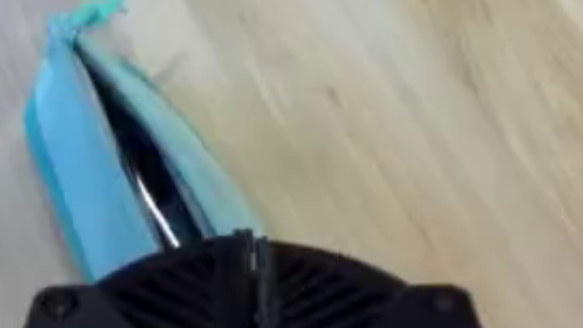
What's the camera's distance to the point at column 348, row 166? Report lengths in cm. Roughly is fine. Reply in plain English.
The point at column 348, row 166 sits about 46 centimeters away.
Roughly how much farther back than the bag located at column 131, row 172 is the point at column 436, row 101? Report lengths in cm. Roughly is fine. Reply in plain English.
The gap is 11 centimeters.
I want to know how far the point at column 410, row 101 is from the camera. Report lengths in cm. Roughly is fine. Reply in plain English.
Around 49 centimeters.
Tell me how far into the scene the point at column 91, row 264 sits, measured from the camera. Report lengths in cm. Roughly is fine. Reply in plain English.
It's about 40 centimeters away.
Tell me the distance between the camera and the point at column 348, row 129. Report lengths in cm. Roughly is fine. Reply in plain English.
The depth is 47 centimeters.
